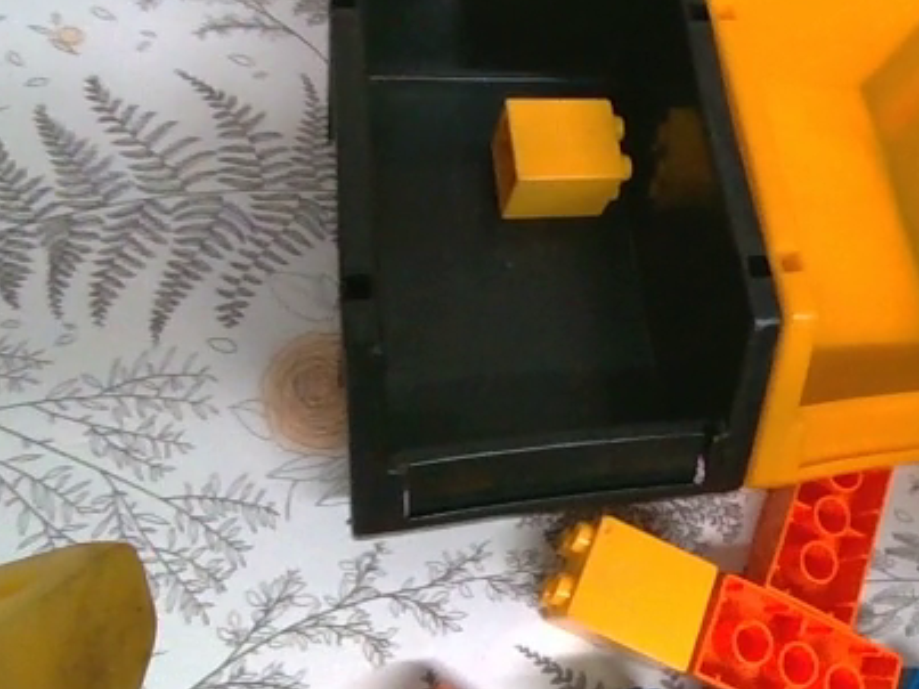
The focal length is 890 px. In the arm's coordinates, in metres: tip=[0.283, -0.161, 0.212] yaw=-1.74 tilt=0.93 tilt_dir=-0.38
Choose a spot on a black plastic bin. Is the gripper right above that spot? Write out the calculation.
Black plastic bin: at (521, 366)
Spot straight below the gripper: (410, 644)
Error right in the image ≈ 0.032 m
Error up in the image ≈ 0.088 m
Image right, in the arm's axes = (cos(yaw), sin(yaw)) = (cos(-1.74), sin(-1.74)) = (-0.168, -0.986)
Image up, in the arm's axes = (-sin(yaw), cos(yaw)) = (0.986, -0.168)
Move = error right × image right + error up × image up = 0.032 × (-0.168, -0.986) + 0.088 × (0.986, -0.168) = (0.081, -0.046) m
Target = tip + move = (0.283, -0.161) + (0.081, -0.046) = (0.364, -0.207) m
Distance to move = √(0.081² + (-0.046)²) = 0.093 m
Lined up (within 0.02 m)? 0.093 ≥ 0.02, so no
